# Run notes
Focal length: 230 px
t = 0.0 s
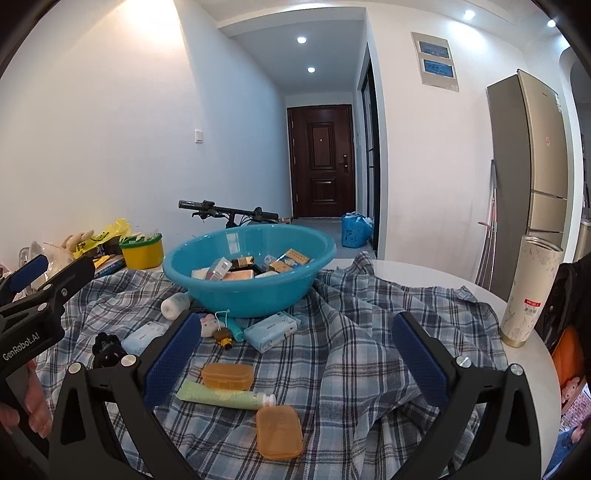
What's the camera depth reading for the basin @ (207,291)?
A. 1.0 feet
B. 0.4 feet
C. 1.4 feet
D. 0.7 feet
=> A
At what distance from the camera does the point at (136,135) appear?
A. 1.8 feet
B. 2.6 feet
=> B
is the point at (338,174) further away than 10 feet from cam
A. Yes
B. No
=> A
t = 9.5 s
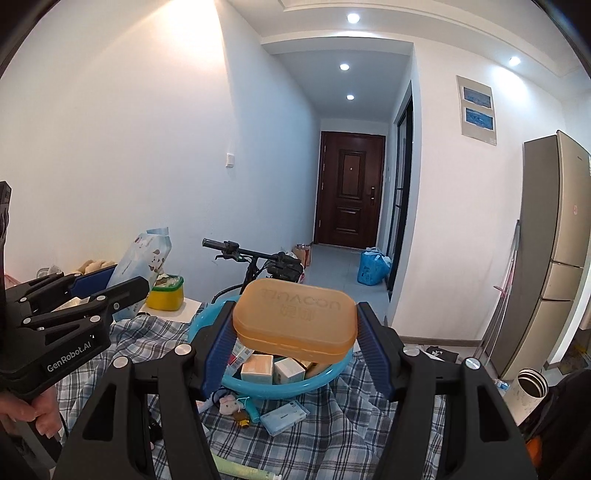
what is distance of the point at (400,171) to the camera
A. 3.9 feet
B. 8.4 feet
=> B
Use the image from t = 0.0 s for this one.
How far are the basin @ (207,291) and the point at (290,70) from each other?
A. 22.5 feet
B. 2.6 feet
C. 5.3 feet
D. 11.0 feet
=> D
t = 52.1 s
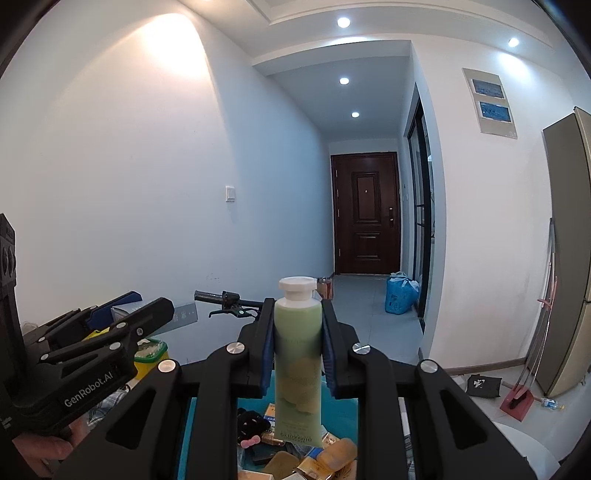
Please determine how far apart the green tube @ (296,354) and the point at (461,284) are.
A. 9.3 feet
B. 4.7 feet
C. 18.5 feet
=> B
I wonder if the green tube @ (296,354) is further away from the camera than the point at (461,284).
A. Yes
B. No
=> B
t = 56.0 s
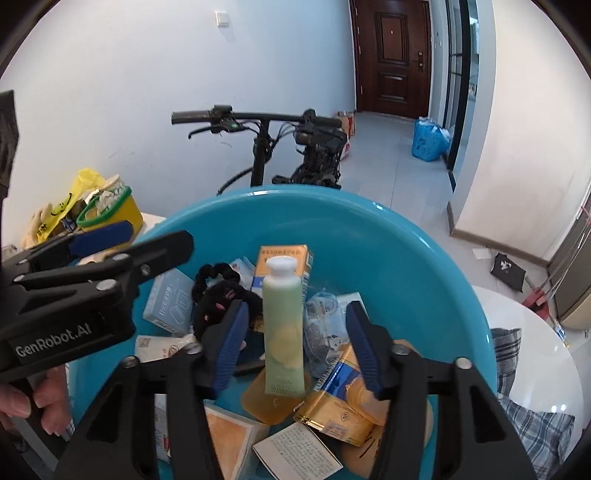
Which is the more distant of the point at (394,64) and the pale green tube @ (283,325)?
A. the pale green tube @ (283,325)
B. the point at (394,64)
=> B
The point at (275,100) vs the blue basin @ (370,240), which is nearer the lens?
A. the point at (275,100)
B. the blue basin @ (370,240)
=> B
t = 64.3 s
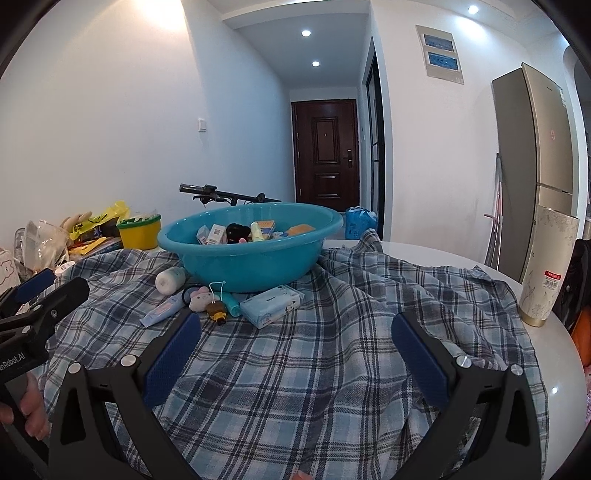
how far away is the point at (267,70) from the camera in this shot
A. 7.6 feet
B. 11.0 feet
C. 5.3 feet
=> A
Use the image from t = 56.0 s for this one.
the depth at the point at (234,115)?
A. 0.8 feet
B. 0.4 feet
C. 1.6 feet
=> C
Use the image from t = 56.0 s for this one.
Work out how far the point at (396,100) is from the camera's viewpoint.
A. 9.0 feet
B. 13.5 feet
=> A
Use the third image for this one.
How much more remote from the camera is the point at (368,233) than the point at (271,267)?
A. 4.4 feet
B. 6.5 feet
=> B
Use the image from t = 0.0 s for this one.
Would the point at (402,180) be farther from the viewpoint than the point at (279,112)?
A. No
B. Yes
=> A
